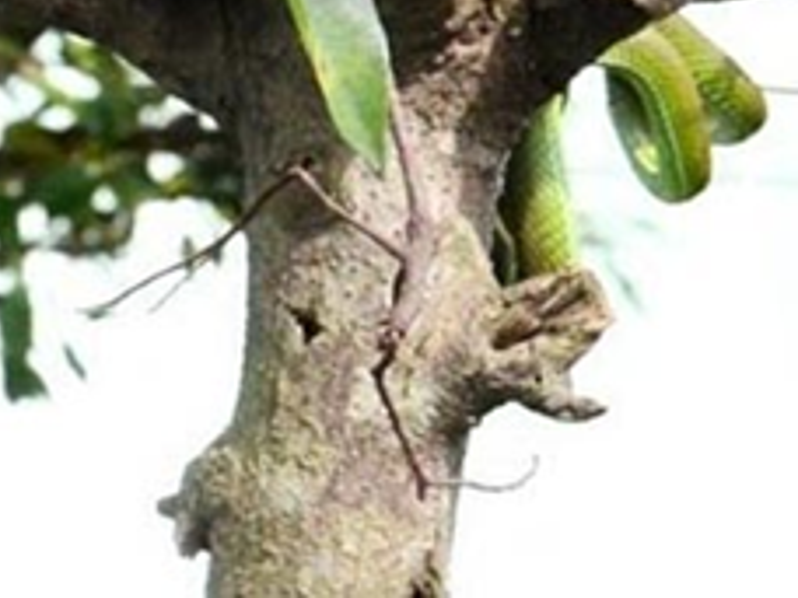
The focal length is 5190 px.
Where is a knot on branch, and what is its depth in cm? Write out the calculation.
Location: (540, 344)
Endpoints: (484, 414), (586, 271)
Apparent size = √((586 - 484)² + (414 - 271)²) = 176 px
Actual size ≈ 5.0 cm
Distance from the camera = focal length · actual size / apparent size = 5190 · 5.0 / 176 = 147.4 cm
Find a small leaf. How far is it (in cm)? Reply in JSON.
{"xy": [323, 8], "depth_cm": 132.6}
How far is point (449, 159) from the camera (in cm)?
156.3
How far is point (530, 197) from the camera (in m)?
1.639
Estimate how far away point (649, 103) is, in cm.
170.2
